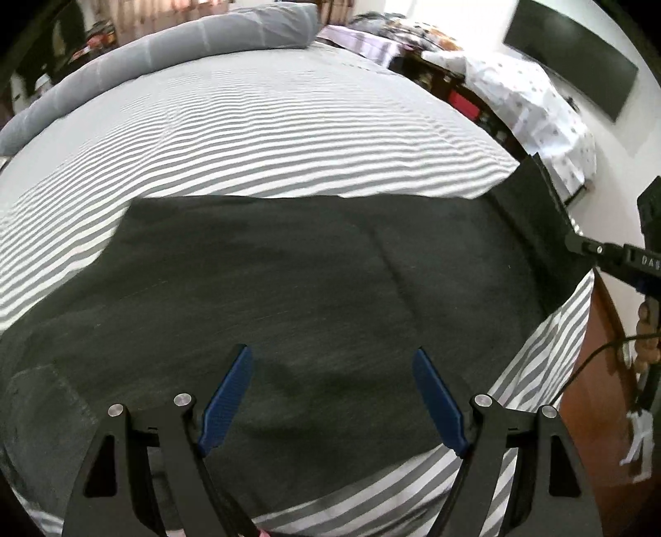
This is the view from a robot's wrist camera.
Give me the range from the camera to the point at column 212, row 281. Approximately 15.9 centimeters.
How far does the point at column 480, row 251 lie from the point of view of this shot? The depth is 23.2 centimeters.
Is the separation between the point at column 412, row 155 and the camera under 20 centimeters? Return a boolean. False
What's the distance from my viewpoint to the point at column 379, row 125? Roughly 33.8 centimeters from the viewpoint.
Which is closer to the camera if you compare the point at column 253, row 101 and the point at column 443, row 223? Should be the point at column 443, row 223.
